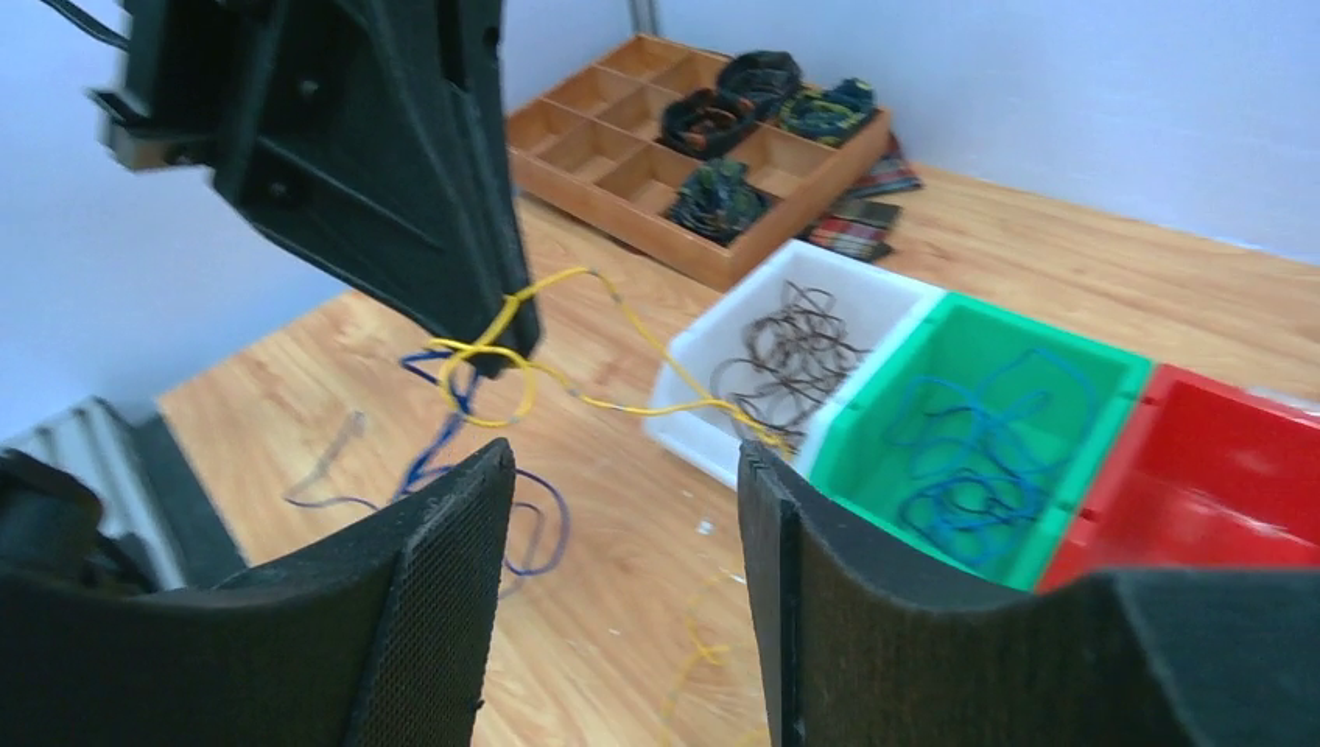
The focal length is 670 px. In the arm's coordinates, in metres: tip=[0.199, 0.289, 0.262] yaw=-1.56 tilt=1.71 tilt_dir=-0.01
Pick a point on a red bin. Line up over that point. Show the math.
Red bin: at (1202, 497)
Where the gripper would land: below the picture
Error right in the picture ≈ 0.289 m
Error up in the picture ≈ 0.142 m
Picture right, in the arm's axes = (cos(yaw), sin(yaw)) = (cos(-1.56), sin(-1.56)) = (0.011, -1.000)
Picture up, in the arm's axes = (-sin(yaw), cos(yaw)) = (1.000, 0.011)
Move = error right × picture right + error up × picture up = 0.289 × (0.011, -1.000) + 0.142 × (1.000, 0.011) = (0.145, -0.287) m
Target = tip + move = (0.199, 0.289) + (0.145, -0.287) = (0.344, 0.002) m
Length of the move = √(0.145² + (-0.287)²) = 0.322 m
Already lined up (within 0.02 m)? 0.322 ≥ 0.02, so no
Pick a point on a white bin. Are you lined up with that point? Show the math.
White bin: at (886, 302)
Where the gripper would land: below the picture
Error right in the picture ≈ 0.138 m
Error up in the picture ≈ 0.278 m
Picture right, in the arm's axes = (cos(yaw), sin(yaw)) = (cos(-1.56), sin(-1.56)) = (0.011, -1.000)
Picture up, in the arm's axes = (-sin(yaw), cos(yaw)) = (1.000, 0.011)
Move = error right × picture right + error up × picture up = 0.138 × (0.011, -1.000) + 0.278 × (1.000, 0.011) = (0.280, -0.135) m
Target = tip + move = (0.199, 0.289) + (0.280, -0.135) = (0.479, 0.154) m
Length of the move = √(0.280² + (-0.135)²) = 0.311 m
Lined up (within 0.02 m)? 0.311 ≥ 0.02, so no
